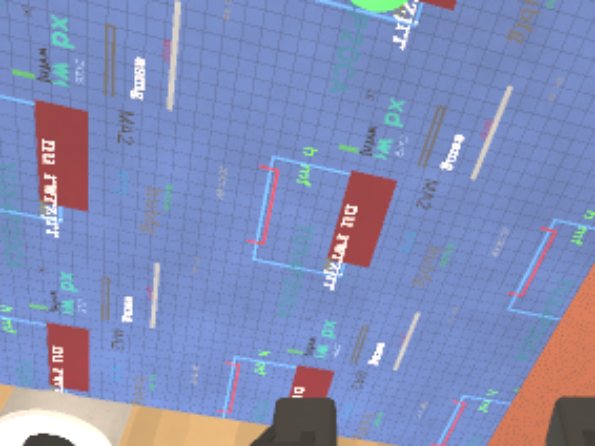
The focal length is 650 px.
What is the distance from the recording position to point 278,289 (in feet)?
1.431

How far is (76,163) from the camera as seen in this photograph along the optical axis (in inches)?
15.46

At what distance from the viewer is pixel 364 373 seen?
1.570ft

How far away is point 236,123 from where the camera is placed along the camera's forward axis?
14.32 inches

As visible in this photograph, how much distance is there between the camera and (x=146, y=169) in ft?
1.279

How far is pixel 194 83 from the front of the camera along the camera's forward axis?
0.352 metres

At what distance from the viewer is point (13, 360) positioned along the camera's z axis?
1.658 feet

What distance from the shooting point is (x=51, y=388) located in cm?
52.1
